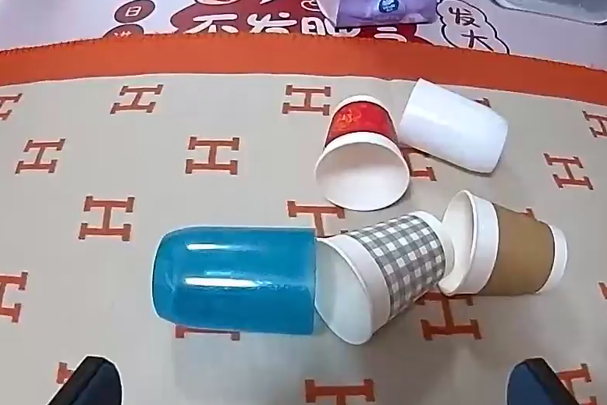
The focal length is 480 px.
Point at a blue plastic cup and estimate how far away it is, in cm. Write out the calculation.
Pixel: (217, 276)
Opposite edges: (152, 278), (314, 281)
Apparent span = sqrt((314 - 152)**2 + (281 - 278)**2) = 162 px
Real span ~ 10.1 cm
Depth = focal length * real span / apparent span = 480 * 10.1 / 162 = 29.9 cm
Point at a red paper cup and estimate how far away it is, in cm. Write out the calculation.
Pixel: (360, 170)
Opposite edges: (339, 105), (374, 209)
Apparent span = sqrt((374 - 339)**2 + (209 - 105)**2) = 110 px
Real span ~ 9.1 cm
Depth = focal length * real span / apparent span = 480 * 9.1 / 110 = 39.7 cm
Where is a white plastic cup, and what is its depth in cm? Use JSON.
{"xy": [459, 131], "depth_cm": 39.0}
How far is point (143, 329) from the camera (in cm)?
32.2
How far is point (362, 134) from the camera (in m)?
0.35
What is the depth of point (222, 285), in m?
0.29
